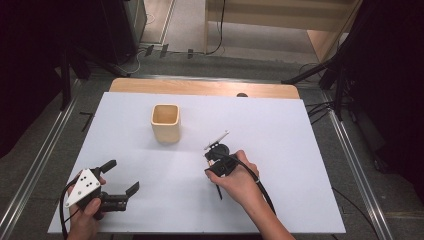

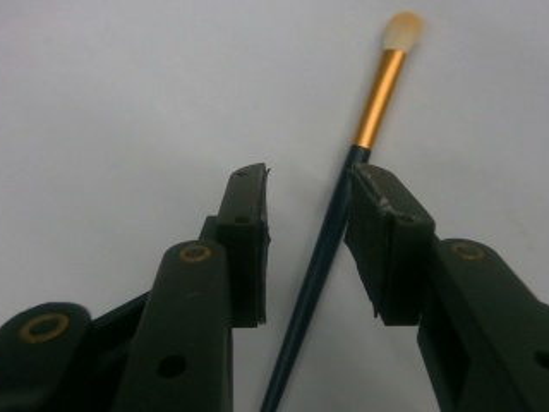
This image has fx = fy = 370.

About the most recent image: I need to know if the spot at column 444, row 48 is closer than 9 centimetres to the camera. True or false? False
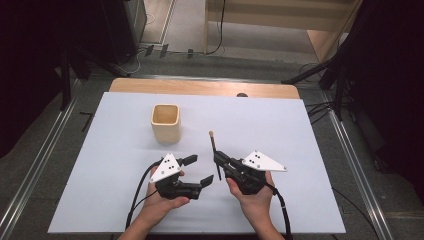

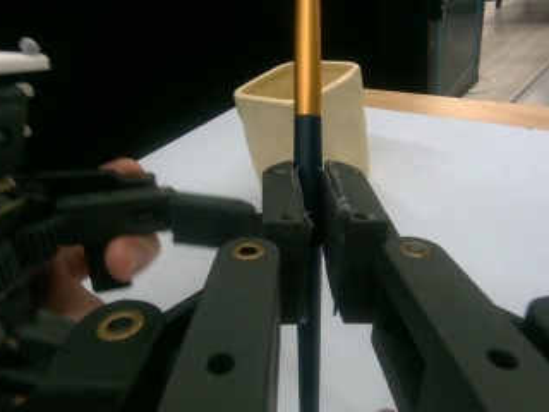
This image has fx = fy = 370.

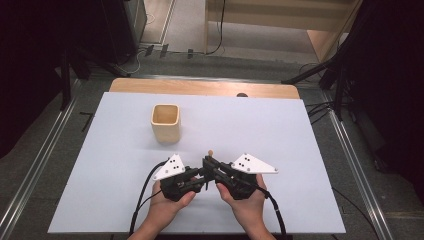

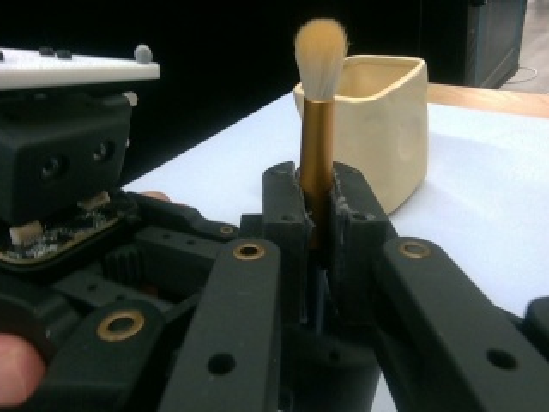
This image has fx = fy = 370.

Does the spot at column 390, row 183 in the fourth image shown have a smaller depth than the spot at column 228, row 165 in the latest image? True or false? True
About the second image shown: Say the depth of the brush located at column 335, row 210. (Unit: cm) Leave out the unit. 13.0
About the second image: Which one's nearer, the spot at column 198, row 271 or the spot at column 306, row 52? spot at column 198, row 271
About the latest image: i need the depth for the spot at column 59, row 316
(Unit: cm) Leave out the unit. 9.5
